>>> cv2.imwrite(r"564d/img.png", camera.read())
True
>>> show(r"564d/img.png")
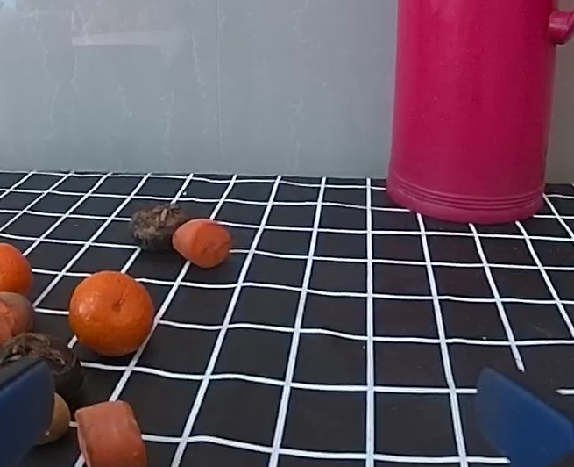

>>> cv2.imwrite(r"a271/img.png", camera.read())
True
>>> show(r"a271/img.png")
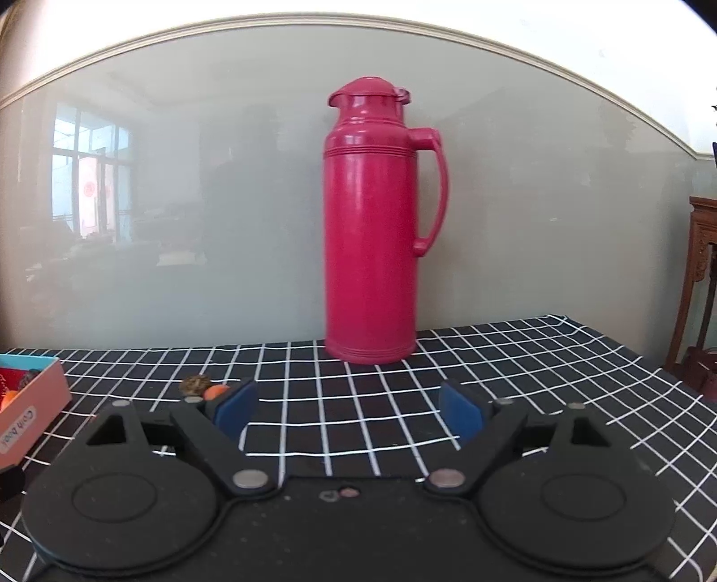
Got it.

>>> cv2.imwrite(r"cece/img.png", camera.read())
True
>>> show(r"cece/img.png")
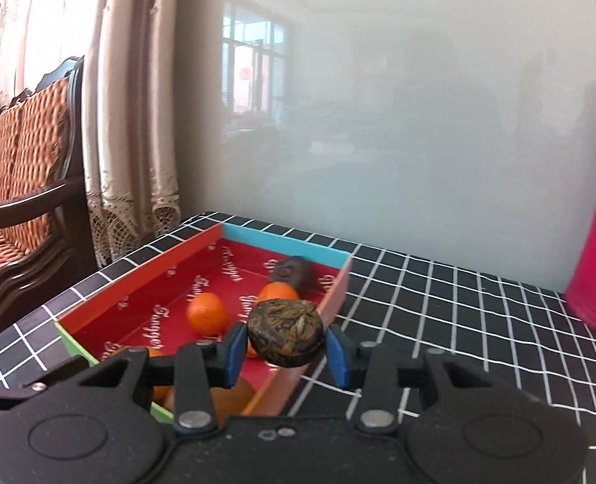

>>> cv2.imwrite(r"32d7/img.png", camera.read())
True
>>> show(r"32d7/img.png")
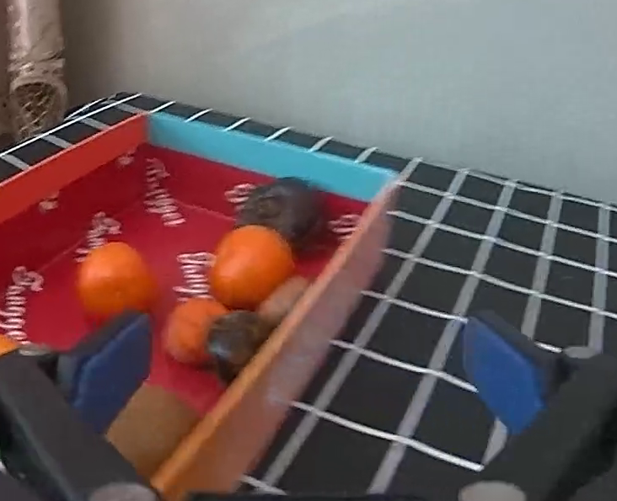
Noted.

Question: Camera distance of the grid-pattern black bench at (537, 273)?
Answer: ~375mm

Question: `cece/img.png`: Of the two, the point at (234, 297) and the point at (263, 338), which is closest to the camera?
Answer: the point at (263, 338)

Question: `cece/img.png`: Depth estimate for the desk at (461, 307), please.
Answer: ~345mm

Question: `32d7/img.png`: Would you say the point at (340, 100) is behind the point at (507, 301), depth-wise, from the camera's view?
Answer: yes

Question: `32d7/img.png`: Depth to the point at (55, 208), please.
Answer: ~332mm

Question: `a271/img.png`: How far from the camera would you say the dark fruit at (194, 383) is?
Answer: ~339mm

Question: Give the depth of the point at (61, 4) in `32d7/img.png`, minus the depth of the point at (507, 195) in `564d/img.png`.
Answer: 151mm

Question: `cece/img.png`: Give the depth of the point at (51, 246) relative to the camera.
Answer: ~587mm

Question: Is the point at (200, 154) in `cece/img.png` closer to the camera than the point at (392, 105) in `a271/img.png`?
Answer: no

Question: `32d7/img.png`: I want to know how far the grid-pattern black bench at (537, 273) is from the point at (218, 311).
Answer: ~206mm

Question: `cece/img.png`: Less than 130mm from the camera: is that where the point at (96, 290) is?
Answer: no

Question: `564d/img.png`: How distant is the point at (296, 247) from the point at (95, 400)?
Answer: ~201mm

